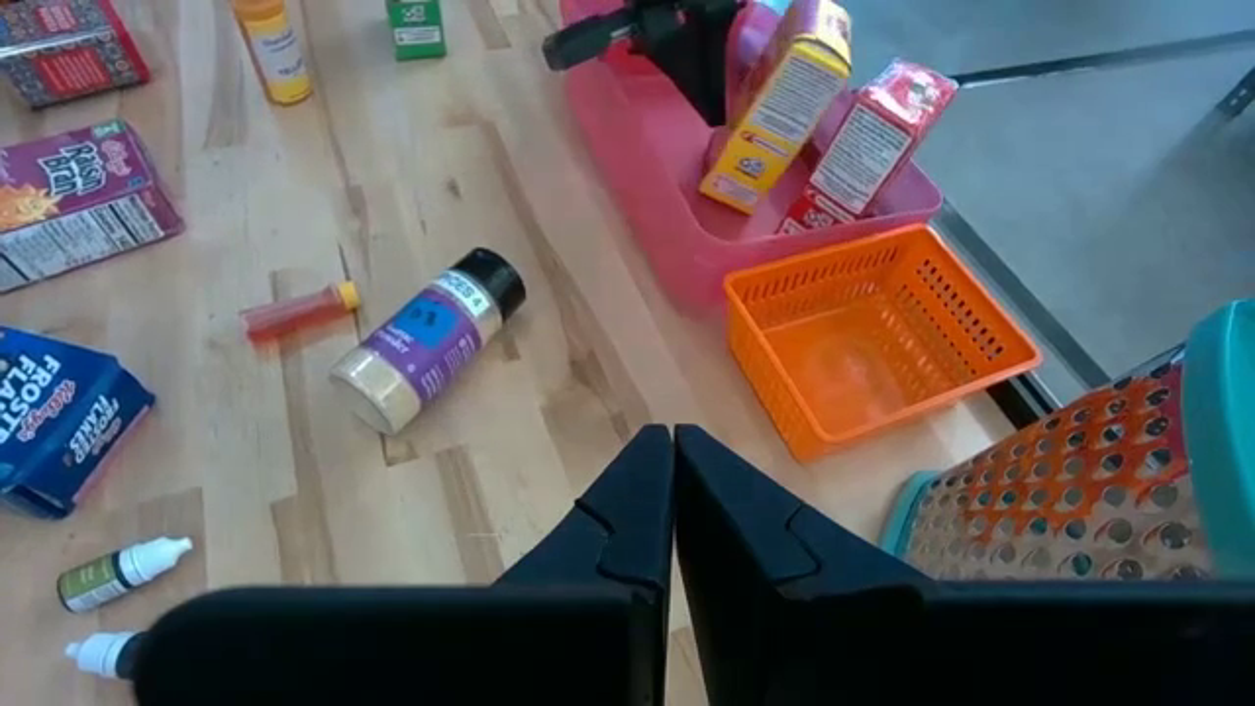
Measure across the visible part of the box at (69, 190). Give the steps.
Actual size ≈ 8.0 cm
Edges: (52, 139), (93, 261)
Size in the image = √((93 − 52)² + (261 − 139)²) = 129 px
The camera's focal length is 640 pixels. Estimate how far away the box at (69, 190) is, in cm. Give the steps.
Distance = focal length × actual size / size in the image = 640 × 8.0 / 129 = 39.7 cm
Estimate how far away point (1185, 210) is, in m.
1.969
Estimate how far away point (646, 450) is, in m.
0.094
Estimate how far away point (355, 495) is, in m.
0.326
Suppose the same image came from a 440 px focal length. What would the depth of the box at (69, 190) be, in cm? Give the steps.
Distance = focal length × actual size / size in the image = 440 × 8.0 / 129 = 27.3 cm
